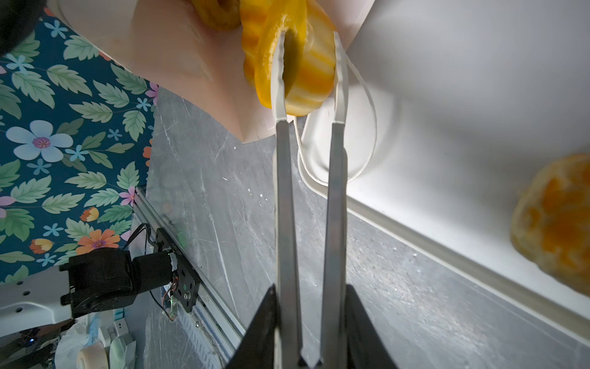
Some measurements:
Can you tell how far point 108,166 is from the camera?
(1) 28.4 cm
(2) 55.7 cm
2
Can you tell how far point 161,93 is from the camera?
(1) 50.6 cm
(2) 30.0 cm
1
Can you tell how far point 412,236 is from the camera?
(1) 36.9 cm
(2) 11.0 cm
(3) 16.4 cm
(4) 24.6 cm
3
